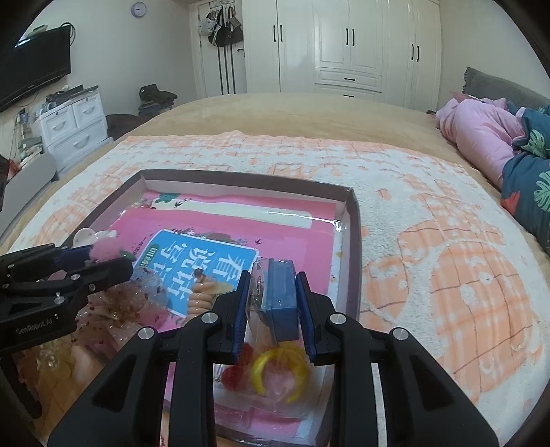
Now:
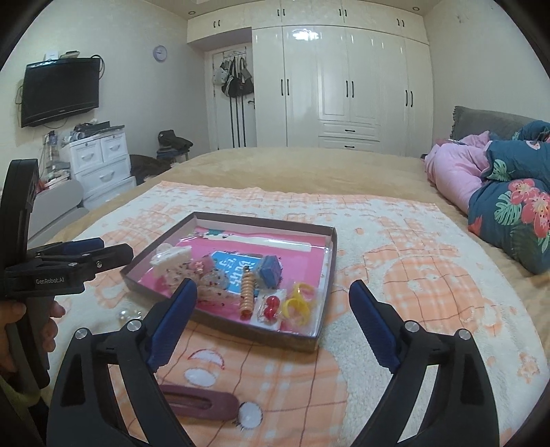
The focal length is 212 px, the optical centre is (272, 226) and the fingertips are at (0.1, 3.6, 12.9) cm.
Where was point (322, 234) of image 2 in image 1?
[330, 198]
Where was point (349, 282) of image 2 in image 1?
[379, 294]
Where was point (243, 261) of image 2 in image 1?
[197, 248]
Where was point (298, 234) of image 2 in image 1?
[290, 197]
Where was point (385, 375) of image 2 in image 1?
out of view
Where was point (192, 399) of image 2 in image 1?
out of view
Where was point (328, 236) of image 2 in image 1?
[341, 203]
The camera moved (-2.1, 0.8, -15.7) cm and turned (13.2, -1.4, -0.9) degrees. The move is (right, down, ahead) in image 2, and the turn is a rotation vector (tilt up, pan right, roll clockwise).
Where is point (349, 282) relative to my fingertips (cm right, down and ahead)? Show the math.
Match in image 1: (379, 294)
Lens distortion: large, but it mostly cancels out here
Corrected for the turn = (379, 294) rotated by (-13.2, 1.4, 0.9) degrees = (397, 357)
Parallax in y = 357 - 282 = 75 px
Pixels from centre = 357 - 226 = 131 px
Depth = (focal length * move down - pixels from centre * move ahead) / parallax = (212 * 0.8 - 131 * (-15.7)) / 75 = (169.6 - (-2056.7)) / 75 = 2226.3 / 75 = 29.7 cm
Right of the camera ~ 11.5 cm
Down from the camera ~ 8.5 cm
From the fingertips = (right, down, depth) - fingertips = (11.5, 8.5, 29.7) - (0.1, 3.6, 12.9) = (11.4, 4.9, 16.8) cm
Is that point where the fingertips would close? no
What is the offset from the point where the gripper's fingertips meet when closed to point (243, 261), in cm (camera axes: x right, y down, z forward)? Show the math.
Match in image 1: (197, 248)
Lens distortion: small
Corrected for the turn = (197, 248) rotated by (-13.2, 1.4, 0.9) degrees = (198, 298)
Parallax in x = 198 - 243 = -45 px
Pixels from centre = 198 - 272 = -74 px
Depth = (focal length * move right - pixels from centre * move ahead) / parallax = (212 * (-2.1) - (-74) * (-15.7)) / (-45) = (-445.2 - 1161.8) / (-45) = -1607 / (-45) = 35.7 cm
Right of the camera = (x - centre x) * depth / focal length = (243 - 272) * 35.7 / 212 = -4.9 cm
Down from the camera = (y - centre y) * depth / focal length = (261 - 226) * 35.7 / 212 = 5.9 cm
From the fingertips = (right, down, depth) - fingertips = (-4.9, 5.9, 35.7) - (0.1, 3.6, 12.9) = (-5.0, 2.3, 22.8) cm
Is that point where the fingertips would close? no
